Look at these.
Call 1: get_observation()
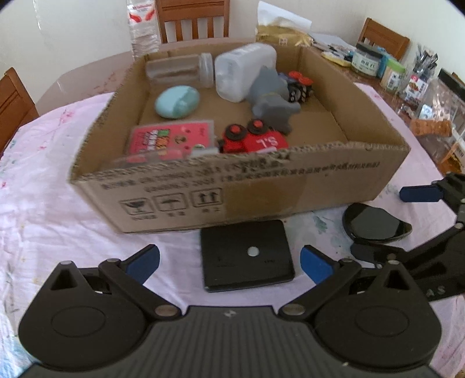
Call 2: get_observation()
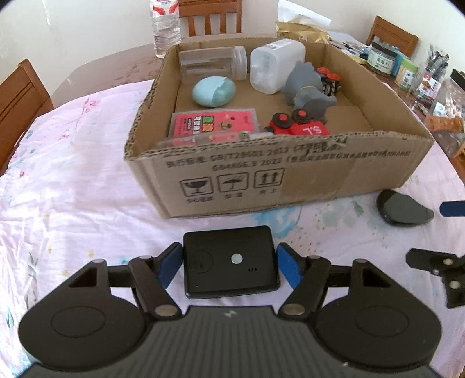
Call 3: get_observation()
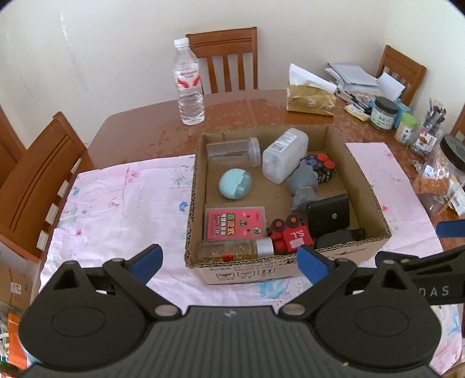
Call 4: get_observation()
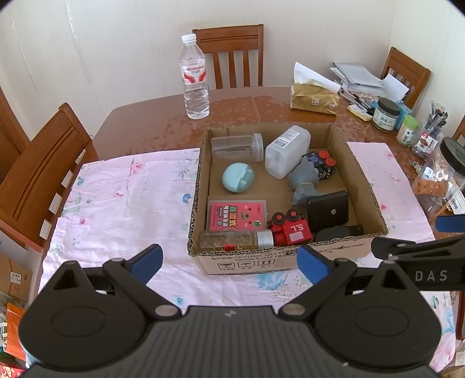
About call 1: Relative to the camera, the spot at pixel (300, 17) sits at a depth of 320 millimeters.
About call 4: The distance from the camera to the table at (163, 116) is 557 millimeters.
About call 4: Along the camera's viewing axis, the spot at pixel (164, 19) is 845 millimeters out.
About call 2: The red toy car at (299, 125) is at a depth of 174 millimeters.
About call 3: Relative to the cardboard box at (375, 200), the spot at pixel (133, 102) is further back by 959 millimeters.
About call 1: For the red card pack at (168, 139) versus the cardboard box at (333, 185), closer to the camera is the cardboard box.
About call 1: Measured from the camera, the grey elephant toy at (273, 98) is 187 millimeters away.
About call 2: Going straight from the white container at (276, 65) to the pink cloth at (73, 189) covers 270 millimeters.
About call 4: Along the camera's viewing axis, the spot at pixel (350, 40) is 941 millimeters out.
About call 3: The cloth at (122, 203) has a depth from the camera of 372 millimeters.
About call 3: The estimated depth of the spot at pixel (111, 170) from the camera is 429 millimeters.
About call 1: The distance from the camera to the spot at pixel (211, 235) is 163 millimeters.
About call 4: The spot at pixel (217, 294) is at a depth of 270 millimeters.
